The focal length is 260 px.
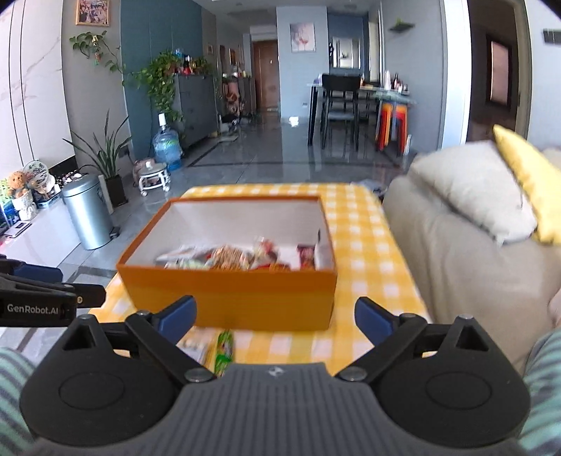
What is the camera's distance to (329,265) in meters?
0.34

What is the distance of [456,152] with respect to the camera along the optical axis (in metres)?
0.66

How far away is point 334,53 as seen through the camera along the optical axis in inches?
155.79

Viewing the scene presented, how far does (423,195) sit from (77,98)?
7.325 feet

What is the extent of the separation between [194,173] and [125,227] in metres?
0.96

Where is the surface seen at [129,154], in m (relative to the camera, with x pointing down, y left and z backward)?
(-0.769, 1.390, -2.106)

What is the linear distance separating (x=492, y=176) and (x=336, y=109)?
278.0 centimetres

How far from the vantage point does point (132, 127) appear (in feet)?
6.80

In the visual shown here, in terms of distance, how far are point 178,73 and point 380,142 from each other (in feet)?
7.51

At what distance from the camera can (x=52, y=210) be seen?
3.598 ft

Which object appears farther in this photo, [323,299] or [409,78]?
[409,78]

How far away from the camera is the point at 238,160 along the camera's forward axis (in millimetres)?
2525

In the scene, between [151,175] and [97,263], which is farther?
[151,175]

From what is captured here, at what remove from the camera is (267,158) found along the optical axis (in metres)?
2.56

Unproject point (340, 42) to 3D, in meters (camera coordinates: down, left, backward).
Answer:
(-3.618, -1.180, -3.824)

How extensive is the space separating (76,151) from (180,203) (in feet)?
5.53

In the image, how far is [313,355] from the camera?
0.32 metres

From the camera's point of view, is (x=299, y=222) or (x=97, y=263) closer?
(x=299, y=222)

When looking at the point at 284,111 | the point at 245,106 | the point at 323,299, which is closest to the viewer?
the point at 323,299

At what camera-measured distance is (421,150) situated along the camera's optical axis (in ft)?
7.64

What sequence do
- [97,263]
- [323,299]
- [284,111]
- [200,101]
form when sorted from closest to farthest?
[323,299], [97,263], [200,101], [284,111]

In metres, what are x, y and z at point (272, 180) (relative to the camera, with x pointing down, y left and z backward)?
(-0.440, 0.036, -2.027)

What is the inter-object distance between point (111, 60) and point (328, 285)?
250.5cm
